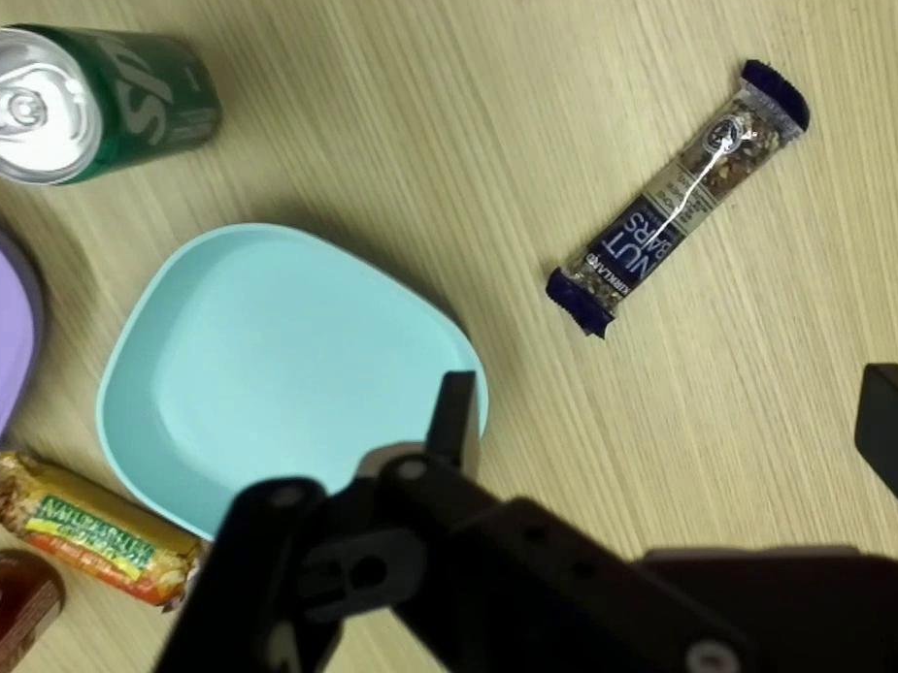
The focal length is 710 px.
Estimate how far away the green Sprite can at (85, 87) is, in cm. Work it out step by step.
Physical span ~ 5.6 cm
Opposite edges: (85, 28), (85, 180)
Span in the image = 180 - 28 = 152 px
Depth = focal length * physical span / span in the image = 710 * 5.6 / 152 = 26.2 cm
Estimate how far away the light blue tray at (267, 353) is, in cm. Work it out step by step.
Physical span ~ 18.7 cm
Opposite edges: (96, 423), (436, 309)
Span in the image = sqrt((436 - 96)**2 + (423 - 309)**2) = 359 px
Depth = focal length * physical span / span in the image = 710 * 18.7 / 359 = 37.0 cm
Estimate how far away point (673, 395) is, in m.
0.413
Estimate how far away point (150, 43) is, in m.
0.305
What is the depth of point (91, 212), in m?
0.368
